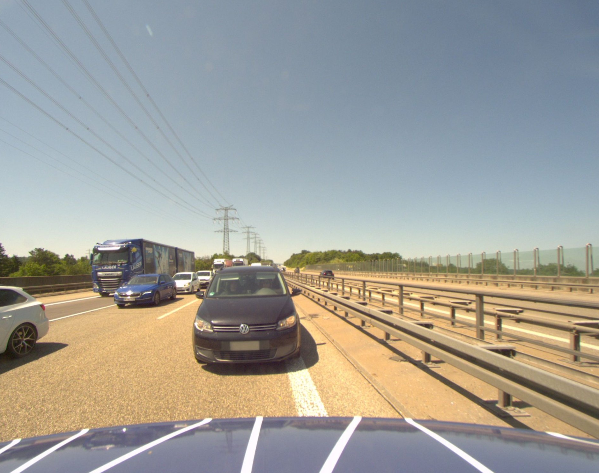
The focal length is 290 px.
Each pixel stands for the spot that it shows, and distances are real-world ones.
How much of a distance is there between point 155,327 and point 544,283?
1166 inches

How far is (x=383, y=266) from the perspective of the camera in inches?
2359

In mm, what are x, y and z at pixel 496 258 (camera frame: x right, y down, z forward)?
(19670, 2478, 32856)

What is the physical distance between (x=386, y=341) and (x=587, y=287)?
26.0 metres

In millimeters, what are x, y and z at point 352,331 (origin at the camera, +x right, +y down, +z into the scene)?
(1241, 2337, 7184)

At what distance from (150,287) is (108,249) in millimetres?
7409

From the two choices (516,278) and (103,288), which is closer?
(103,288)

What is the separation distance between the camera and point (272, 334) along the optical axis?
4.01 meters

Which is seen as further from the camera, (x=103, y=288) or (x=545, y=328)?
(x=103, y=288)

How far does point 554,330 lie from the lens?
522cm

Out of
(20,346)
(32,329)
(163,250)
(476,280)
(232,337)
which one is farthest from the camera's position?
(476,280)

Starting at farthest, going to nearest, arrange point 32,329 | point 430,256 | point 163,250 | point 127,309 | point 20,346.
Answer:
1. point 430,256
2. point 163,250
3. point 127,309
4. point 32,329
5. point 20,346

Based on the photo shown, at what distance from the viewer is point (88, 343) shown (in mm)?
6079

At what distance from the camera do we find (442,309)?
7.51 meters

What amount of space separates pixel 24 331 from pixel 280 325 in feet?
16.2

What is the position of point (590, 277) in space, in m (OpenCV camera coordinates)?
(20.66, 3.18, 24.06)

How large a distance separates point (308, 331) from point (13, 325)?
6.24m

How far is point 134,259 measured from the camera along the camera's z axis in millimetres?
17291

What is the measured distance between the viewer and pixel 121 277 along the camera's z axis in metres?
16.8

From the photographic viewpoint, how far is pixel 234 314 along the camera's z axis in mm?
4437

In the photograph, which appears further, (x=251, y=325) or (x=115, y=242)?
(x=115, y=242)

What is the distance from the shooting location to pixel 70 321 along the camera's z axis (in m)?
8.94

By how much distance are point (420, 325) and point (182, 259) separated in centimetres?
2614
